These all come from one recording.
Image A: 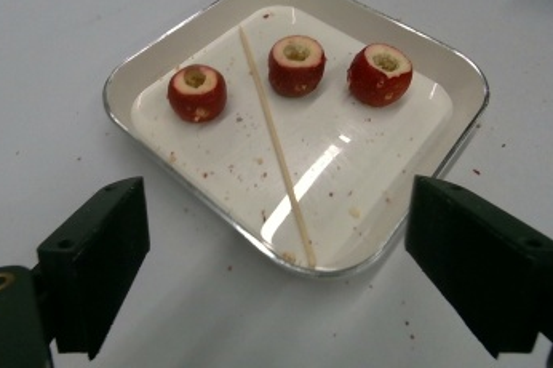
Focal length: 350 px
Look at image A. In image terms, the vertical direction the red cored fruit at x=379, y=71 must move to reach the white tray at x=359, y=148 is down.
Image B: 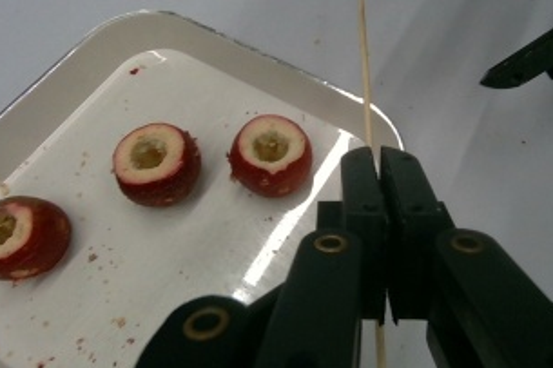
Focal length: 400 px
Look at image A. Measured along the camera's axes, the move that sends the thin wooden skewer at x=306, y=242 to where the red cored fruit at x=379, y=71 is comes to 3.9 cm right, 7.8 cm up and 2.0 cm forward.
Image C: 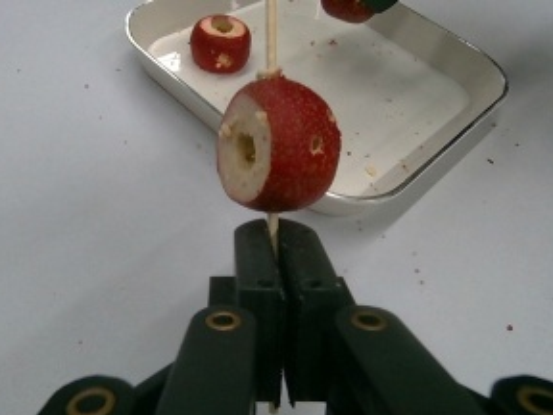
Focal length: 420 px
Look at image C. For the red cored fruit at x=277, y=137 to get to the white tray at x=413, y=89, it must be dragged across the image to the right.
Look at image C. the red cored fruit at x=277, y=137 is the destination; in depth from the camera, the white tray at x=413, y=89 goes closer
